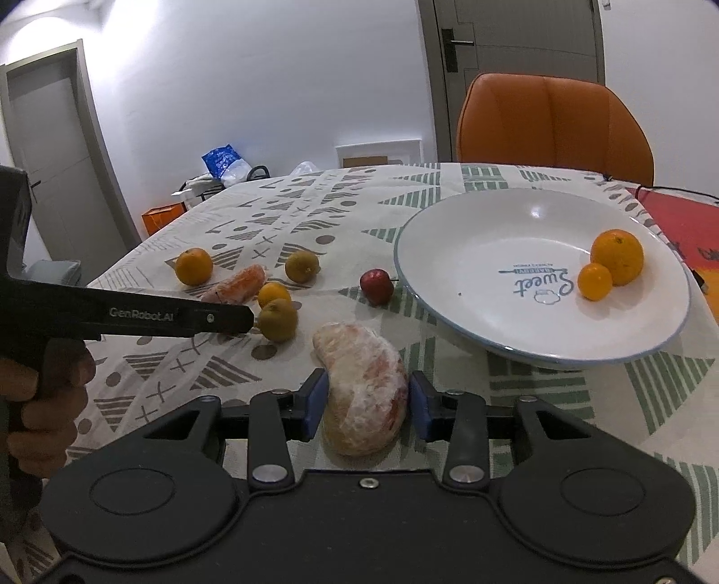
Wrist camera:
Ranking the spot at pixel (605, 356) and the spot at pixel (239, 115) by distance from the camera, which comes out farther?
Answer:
the spot at pixel (239, 115)
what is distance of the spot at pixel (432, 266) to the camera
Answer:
8.9 inches
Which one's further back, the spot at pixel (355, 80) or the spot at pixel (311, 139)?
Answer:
the spot at pixel (311, 139)
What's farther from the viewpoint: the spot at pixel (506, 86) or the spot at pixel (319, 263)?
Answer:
the spot at pixel (506, 86)
